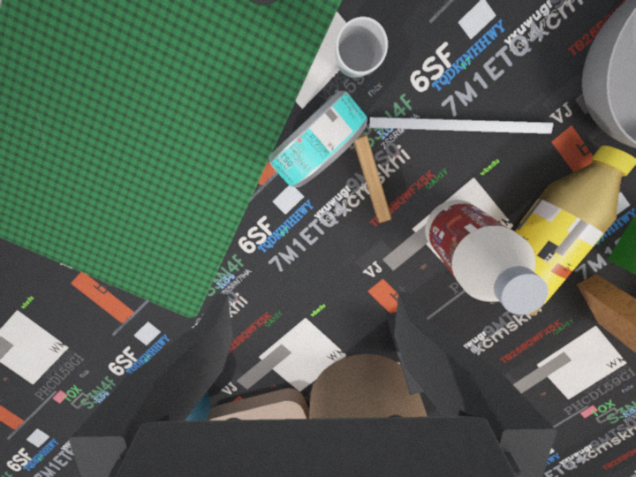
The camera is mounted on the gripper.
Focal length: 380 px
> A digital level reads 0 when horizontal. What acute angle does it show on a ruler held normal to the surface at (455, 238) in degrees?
0°
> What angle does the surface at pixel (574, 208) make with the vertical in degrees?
53°
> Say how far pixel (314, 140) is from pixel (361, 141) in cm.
7.0 cm
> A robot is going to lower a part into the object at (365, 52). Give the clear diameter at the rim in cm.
3.5 cm
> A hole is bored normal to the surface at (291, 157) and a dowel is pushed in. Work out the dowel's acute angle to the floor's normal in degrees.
29°
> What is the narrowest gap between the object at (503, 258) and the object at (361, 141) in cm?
4.2 cm
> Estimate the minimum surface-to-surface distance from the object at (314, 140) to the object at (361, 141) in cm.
0.5 cm
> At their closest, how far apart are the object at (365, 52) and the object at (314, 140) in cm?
1.3 cm
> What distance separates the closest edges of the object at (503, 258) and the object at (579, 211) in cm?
1.3 cm
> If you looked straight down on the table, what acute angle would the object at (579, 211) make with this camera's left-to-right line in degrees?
62°
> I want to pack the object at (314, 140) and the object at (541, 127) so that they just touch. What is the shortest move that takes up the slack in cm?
1.5 cm
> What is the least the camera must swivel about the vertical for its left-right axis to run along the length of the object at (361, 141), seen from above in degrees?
71°
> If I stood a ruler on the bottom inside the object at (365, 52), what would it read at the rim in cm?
5.8 cm
